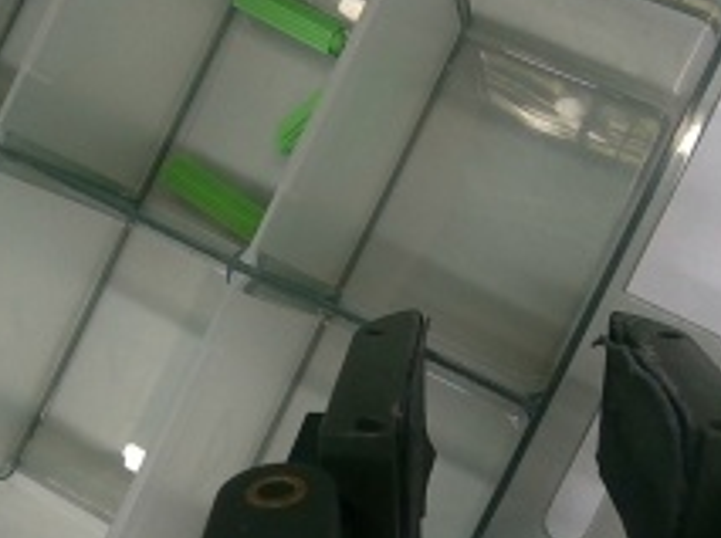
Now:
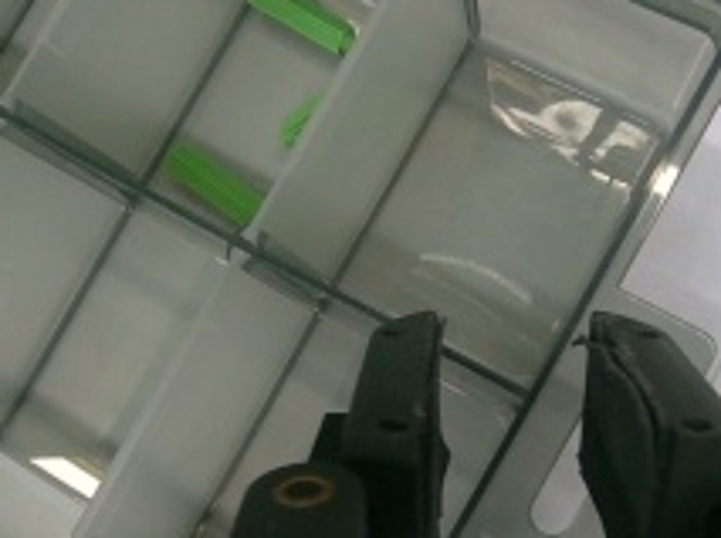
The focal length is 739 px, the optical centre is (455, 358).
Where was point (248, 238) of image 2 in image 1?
[248, 261]
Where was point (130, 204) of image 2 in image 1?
[128, 222]
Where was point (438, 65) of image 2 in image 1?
[431, 62]
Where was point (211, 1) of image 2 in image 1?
[196, 8]
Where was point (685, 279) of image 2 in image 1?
[694, 267]
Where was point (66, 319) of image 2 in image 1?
[74, 339]
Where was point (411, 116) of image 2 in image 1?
[406, 116]
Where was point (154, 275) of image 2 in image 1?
[158, 291]
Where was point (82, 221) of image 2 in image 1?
[83, 242]
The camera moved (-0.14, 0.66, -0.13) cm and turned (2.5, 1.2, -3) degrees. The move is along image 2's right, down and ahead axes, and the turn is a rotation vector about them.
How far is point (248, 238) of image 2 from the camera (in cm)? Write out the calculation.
In image 1: (248, 261)
Lens distortion: small
Without the rotation = (248, 261) rotated by (-2.5, -1.2, 3) degrees = (237, 282)
Parallax in y = 282 − 238 = 44 px
Pixels from centre = 282 − 358 = -76 px
Depth = (focal length × move down − pixels from centre × move ahead) ÷ parallax = (739 × 0.66 − (-76) × (-0.13)) ÷ 44 = (487.74 − 9.88) ÷ 44 = 477.86 ÷ 44 = 10.9 cm
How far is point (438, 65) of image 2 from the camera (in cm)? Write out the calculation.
In image 1: (431, 62)
Lens distortion: small
Without the rotation = (431, 62) rotated by (-2.5, -1.2, 3) degrees = (430, 97)
Parallax in y = 97 − 65 = 32 px
Pixels from centre = 97 − 358 = -261 px
Depth = (focal length × move down − pixels from centre × move ahead) ÷ parallax = (739 × 0.66 − (-261) × (-0.13)) ÷ 32 = (487.74 − 33.93) ÷ 32 = 453.81 ÷ 32 = 14.2 cm
